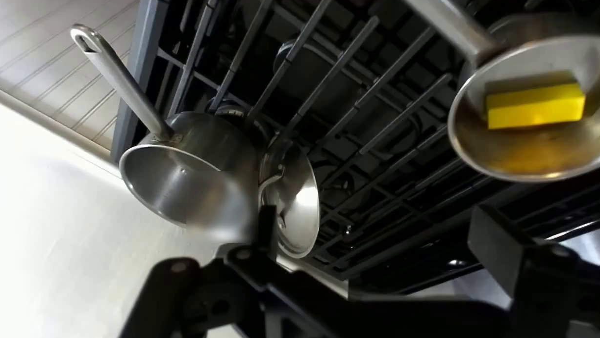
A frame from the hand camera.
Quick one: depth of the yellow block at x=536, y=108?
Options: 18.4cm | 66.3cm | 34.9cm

34.9cm

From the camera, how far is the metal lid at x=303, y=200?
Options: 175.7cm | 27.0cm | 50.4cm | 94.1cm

50.4cm

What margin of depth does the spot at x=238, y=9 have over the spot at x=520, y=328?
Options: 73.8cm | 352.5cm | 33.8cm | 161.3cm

33.8cm

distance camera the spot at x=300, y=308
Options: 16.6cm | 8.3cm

8.3cm

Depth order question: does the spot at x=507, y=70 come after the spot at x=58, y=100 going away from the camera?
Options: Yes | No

No

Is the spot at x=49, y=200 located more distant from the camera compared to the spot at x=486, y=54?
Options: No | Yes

Yes

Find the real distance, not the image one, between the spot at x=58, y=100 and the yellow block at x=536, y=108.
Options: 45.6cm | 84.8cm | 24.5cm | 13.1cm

84.8cm

